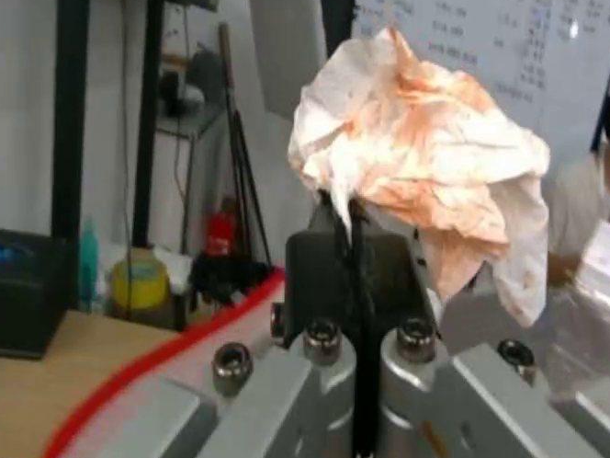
the tissue at (x=420, y=156) depth value: 0.136 m.
the surface at (x=142, y=239) depth value: 1.499 m.
the surface at (x=218, y=214) depth (from camera): 3.125 m.
camera range to the surface at (x=39, y=303): 0.602 m.
further back: the surface at (x=82, y=91) or the surface at (x=181, y=297): The surface at (x=181, y=297).
camera-nearest of the surface at (x=63, y=122) and the surface at (x=555, y=132): The surface at (x=63, y=122).
